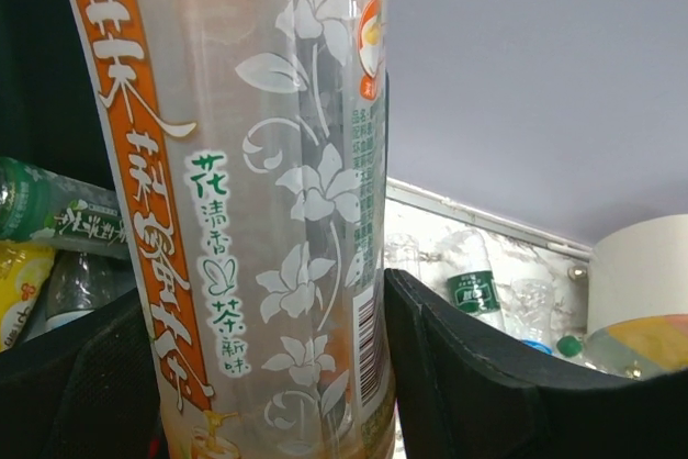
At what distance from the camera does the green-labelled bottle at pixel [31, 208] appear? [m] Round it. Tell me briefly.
Estimated at 0.36 m.

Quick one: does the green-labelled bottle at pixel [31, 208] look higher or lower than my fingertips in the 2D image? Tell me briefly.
In the 2D image, the green-labelled bottle at pixel [31, 208] appears higher than the fingertips.

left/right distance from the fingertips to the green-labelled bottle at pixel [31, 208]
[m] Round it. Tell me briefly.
0.20 m left, more or less.

